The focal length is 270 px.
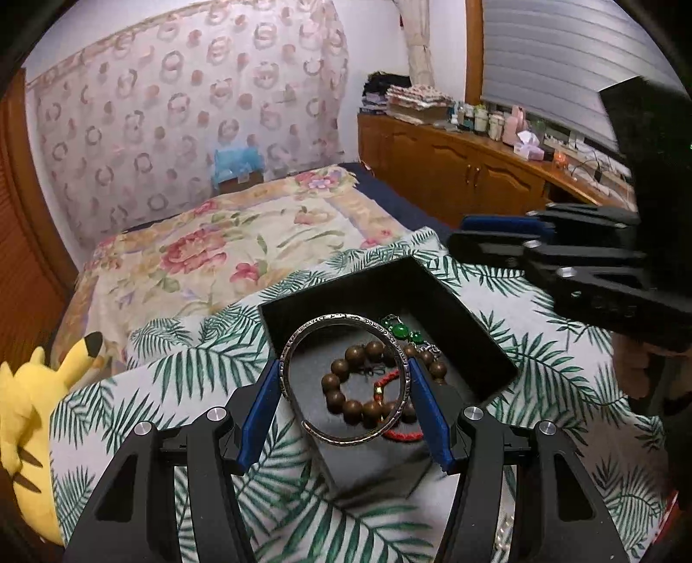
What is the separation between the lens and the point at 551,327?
222 millimetres

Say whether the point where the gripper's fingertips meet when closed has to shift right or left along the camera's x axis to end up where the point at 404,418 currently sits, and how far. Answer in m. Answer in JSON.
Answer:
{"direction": "right", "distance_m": 0.041}

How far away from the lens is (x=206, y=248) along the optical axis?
2.755ft

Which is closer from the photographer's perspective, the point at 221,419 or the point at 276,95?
the point at 221,419

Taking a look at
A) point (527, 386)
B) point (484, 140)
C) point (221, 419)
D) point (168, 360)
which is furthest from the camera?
point (484, 140)

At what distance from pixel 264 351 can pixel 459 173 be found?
1400 mm

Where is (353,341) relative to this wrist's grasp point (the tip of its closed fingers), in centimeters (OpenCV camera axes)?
(0.6, 0.4, 8.6)

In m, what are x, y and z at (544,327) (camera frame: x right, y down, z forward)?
(0.210, 0.034, 0.222)

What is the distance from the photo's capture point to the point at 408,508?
0.127 m

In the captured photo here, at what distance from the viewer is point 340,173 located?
3.998 feet

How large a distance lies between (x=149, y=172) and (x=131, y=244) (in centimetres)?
81.2

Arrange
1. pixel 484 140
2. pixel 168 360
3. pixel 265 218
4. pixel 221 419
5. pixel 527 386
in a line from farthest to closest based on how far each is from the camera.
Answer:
pixel 484 140, pixel 265 218, pixel 168 360, pixel 527 386, pixel 221 419

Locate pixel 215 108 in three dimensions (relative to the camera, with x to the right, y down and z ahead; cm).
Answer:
(-86.1, -122.3, 127.9)

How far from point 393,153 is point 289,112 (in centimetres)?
79.4

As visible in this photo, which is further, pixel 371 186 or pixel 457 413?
pixel 371 186

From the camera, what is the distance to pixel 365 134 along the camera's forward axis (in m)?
1.808

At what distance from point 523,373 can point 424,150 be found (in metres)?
1.535

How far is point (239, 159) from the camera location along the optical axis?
154.7 cm

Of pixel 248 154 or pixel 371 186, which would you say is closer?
pixel 371 186

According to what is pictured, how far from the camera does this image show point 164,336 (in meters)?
0.454

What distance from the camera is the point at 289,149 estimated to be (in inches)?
66.54

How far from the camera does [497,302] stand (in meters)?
0.249

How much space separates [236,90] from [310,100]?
53.5 cm

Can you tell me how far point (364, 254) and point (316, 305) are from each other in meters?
0.454

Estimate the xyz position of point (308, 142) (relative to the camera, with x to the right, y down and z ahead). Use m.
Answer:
(-0.274, -1.116, 1.711)

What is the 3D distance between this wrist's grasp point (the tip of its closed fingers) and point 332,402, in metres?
0.059

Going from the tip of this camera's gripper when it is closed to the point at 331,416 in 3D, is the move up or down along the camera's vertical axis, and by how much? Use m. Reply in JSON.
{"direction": "down", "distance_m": 0.052}
